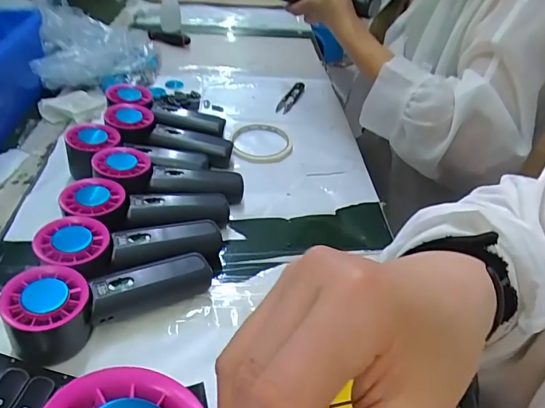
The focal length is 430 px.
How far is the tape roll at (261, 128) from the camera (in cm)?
58.5
